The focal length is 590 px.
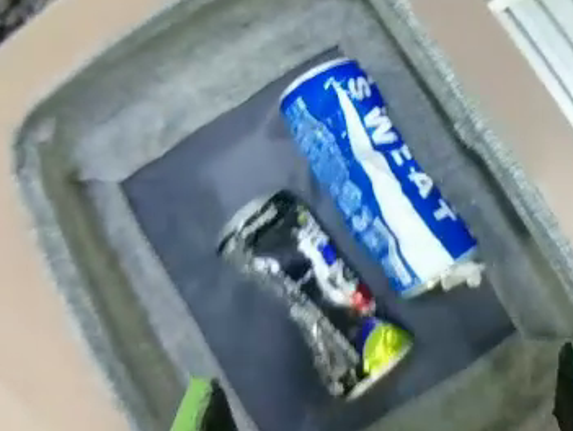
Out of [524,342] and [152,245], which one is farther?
[152,245]

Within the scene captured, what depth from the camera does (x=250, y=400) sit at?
1.092 feet

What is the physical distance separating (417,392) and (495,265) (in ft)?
0.275

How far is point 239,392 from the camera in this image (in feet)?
1.098

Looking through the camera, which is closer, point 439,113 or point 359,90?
point 359,90

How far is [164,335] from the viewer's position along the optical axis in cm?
34.5

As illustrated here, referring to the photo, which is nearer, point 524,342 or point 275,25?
point 524,342

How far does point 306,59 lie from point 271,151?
59mm

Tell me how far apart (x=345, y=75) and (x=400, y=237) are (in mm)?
88

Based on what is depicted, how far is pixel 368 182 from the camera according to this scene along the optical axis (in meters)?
0.287

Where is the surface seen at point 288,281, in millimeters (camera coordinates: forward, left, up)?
(299, -1, -33)

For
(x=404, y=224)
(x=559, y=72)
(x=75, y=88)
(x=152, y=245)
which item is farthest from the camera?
(x=559, y=72)

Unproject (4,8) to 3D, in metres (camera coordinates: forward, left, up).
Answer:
(1.407, 0.773, 0.546)

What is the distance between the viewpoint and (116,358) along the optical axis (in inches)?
11.42

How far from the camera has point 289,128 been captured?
316 mm

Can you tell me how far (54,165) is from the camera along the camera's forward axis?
0.334 metres

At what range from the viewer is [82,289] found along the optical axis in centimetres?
29.5

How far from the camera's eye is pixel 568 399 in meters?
0.119

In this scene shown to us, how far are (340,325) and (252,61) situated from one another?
0.166 meters

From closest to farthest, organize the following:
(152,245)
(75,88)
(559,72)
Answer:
(75,88)
(152,245)
(559,72)

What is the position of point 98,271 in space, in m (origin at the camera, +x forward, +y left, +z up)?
(0.325, 0.107, -0.031)

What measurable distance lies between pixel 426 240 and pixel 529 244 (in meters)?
0.068

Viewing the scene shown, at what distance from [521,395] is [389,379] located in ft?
0.244
